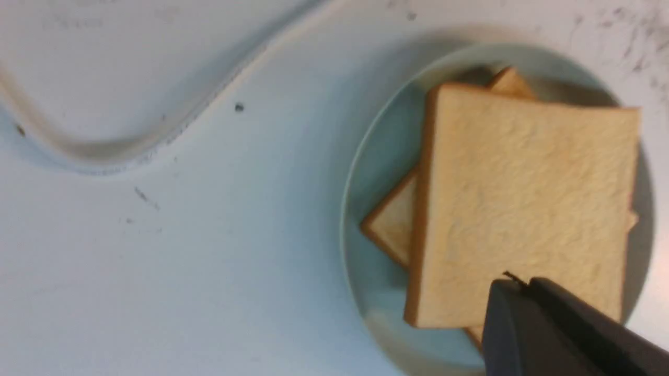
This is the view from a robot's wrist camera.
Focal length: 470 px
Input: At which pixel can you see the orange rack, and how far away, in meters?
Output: Orange rack not visible
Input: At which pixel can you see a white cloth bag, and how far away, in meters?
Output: No white cloth bag in view
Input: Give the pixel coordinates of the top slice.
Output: column 522, row 198
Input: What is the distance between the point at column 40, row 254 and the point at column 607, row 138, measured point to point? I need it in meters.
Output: 0.266 m
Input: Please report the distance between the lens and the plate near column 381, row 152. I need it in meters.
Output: 0.232 m
